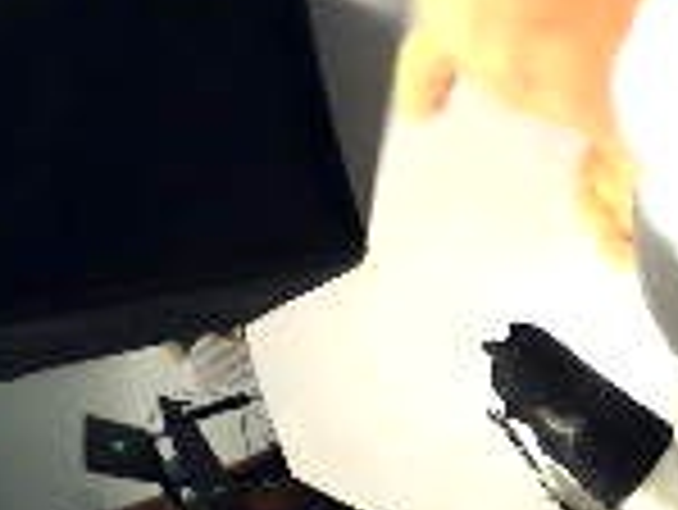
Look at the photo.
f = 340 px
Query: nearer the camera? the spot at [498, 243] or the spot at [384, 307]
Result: The spot at [498, 243].
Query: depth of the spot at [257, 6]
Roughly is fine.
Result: 229 millimetres.
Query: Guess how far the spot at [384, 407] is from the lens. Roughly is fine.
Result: 229 millimetres.
